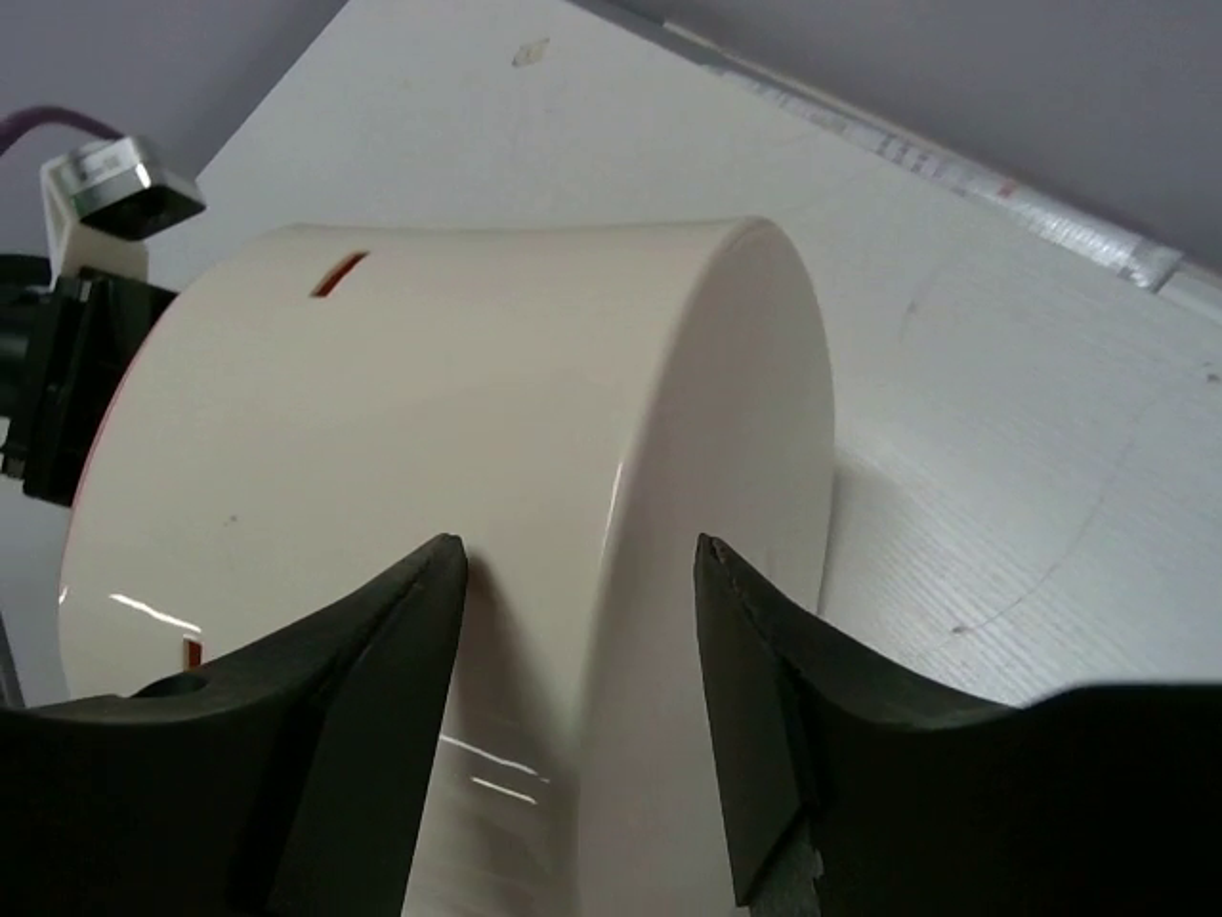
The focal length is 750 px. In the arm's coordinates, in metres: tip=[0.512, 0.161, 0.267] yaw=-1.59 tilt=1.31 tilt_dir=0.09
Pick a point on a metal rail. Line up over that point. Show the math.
Metal rail: pixel (993, 182)
Going straight down, the gripper lands at: (580, 552)
Offset right in the image ≈ 0.135 m
Offset up in the image ≈ 0.261 m
Image right, in the arm's axes = (cos(yaw), sin(yaw)) = (cos(-1.59), sin(-1.59)) = (-0.019, -1.000)
Image up, in the arm's axes = (-sin(yaw), cos(yaw)) = (1.000, -0.019)
Move = offset right × image right + offset up × image up = 0.135 × (-0.019, -1.000) + 0.261 × (1.000, -0.019) = (0.258, -0.140) m
New position = tip + move = (0.512, 0.161) + (0.258, -0.140) = (0.770, 0.021) m
Distance to move = √(0.258² + (-0.140)²) = 0.294 m
Lined up before the move (within 0.02 m)? 0.294 ≥ 0.02, so no
